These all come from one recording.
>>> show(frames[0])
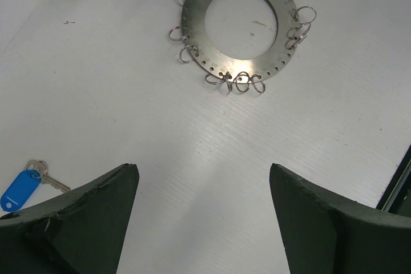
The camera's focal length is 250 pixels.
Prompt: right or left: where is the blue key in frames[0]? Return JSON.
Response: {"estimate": "left"}

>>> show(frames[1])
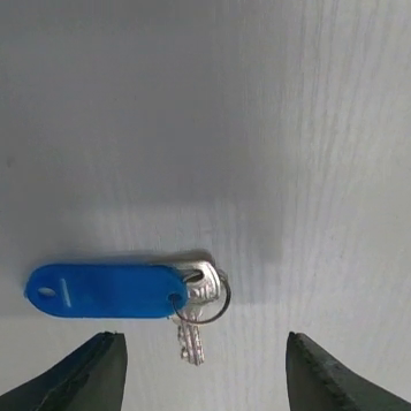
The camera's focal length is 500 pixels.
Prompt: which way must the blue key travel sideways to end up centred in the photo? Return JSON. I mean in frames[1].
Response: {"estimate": "right"}

